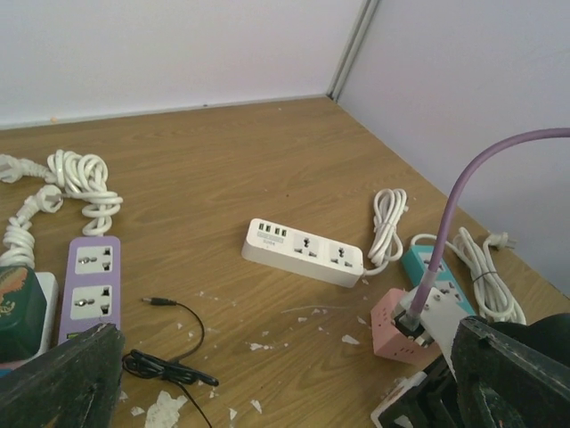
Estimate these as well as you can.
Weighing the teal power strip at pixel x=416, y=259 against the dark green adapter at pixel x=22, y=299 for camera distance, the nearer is the dark green adapter.
